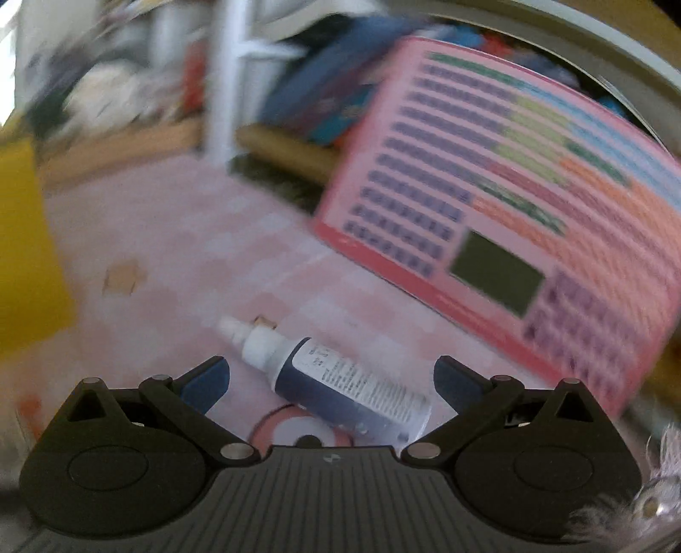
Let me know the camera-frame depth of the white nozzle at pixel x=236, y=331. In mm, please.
169 millimeters.
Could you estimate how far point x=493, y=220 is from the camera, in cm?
20.6 centimeters.
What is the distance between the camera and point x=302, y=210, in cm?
30.4 centimeters.
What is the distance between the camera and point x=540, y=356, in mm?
192 millimeters.
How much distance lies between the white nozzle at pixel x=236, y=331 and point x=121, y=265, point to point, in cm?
11.2 centimeters.
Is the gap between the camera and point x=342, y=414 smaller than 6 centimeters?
Nope.
